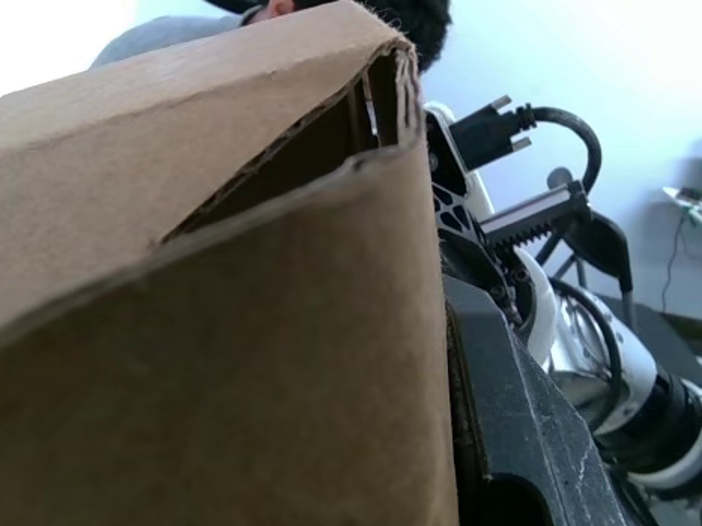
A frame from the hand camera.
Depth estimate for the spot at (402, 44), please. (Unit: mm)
64 mm.
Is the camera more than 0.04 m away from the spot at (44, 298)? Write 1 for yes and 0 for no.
1
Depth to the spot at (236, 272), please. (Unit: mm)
52 mm.
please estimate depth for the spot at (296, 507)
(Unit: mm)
57 mm.
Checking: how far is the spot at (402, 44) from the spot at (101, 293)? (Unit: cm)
4.0 cm.
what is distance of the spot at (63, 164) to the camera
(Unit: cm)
6.2 cm.
